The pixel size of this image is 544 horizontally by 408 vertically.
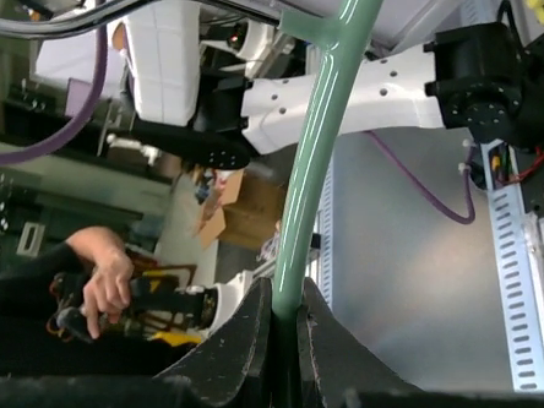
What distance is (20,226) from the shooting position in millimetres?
4710

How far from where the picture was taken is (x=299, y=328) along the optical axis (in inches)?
3.93

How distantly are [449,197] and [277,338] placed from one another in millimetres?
544

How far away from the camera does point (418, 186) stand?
0.626 meters

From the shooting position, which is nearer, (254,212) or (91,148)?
(254,212)

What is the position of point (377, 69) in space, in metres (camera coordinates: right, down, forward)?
(0.098, -0.124, 0.440)

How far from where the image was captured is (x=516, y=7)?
55.5 cm

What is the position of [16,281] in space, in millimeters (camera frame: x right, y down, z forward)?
(-544, 165, 1042)

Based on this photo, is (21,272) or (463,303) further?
(21,272)

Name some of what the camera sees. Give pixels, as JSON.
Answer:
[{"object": "bare green hanger", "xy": [325, 105]}]

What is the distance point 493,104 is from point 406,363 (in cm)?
34.6

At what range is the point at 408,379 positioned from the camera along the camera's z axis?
58.3 cm

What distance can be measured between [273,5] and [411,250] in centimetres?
41.7

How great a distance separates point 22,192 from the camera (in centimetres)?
468.0

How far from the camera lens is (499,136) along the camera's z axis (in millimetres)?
446

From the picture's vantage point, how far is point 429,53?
0.426 m

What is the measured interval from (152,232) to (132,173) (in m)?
0.649

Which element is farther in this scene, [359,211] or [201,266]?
[201,266]
